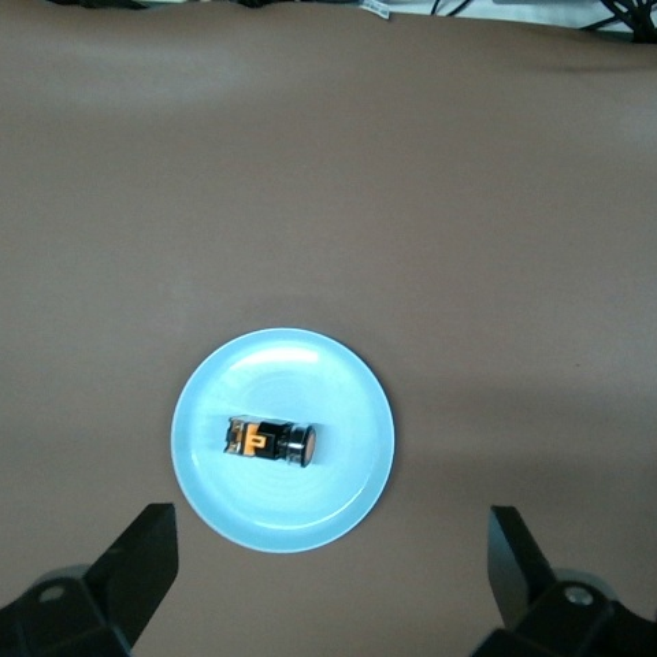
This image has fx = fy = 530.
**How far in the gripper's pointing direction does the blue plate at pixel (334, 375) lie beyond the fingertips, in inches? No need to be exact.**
Around 11 in forward.

